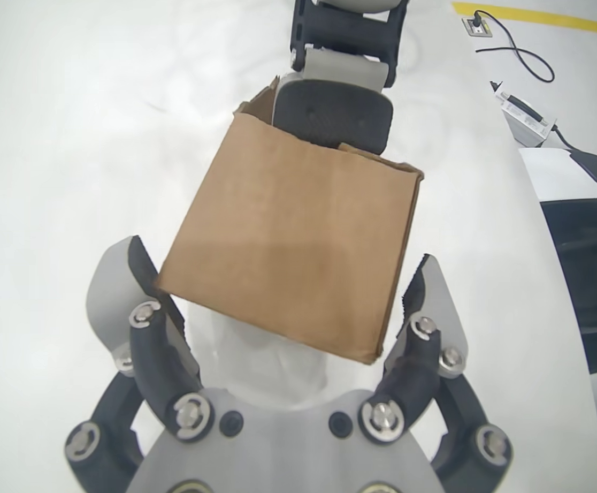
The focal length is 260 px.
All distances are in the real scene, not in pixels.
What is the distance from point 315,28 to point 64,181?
19.9 centimetres

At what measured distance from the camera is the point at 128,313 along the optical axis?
0.077m

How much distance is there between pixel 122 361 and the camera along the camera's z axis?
73mm

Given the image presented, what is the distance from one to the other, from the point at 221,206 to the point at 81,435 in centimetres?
8.1

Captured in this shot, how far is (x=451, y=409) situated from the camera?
0.248 feet

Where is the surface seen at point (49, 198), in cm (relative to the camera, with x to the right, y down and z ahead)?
(-18.0, -3.4, 17.0)

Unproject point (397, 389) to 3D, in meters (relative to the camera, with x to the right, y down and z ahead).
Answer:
(0.026, 0.037, 0.067)

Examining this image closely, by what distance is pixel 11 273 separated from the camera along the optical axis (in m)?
0.153

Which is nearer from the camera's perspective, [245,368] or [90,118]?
[245,368]

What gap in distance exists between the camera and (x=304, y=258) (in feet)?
0.325

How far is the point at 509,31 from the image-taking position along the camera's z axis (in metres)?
1.113

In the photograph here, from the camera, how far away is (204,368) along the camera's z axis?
0.150 metres

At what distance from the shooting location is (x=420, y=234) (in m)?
0.189

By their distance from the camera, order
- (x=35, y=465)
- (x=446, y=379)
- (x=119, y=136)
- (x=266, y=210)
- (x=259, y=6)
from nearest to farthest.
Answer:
(x=446, y=379)
(x=266, y=210)
(x=35, y=465)
(x=119, y=136)
(x=259, y=6)

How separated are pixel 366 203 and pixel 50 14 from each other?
1.247 feet

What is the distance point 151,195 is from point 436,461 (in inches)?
8.05

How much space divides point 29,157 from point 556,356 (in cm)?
41.7

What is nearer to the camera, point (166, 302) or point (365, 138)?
point (166, 302)

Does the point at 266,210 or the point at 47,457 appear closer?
the point at 266,210

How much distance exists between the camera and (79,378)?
0.461 feet

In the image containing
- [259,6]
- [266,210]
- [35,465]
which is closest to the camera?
[266,210]

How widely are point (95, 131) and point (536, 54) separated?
1.730 m

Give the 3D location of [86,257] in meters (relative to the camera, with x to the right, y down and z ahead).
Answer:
(-0.142, 0.007, 0.161)
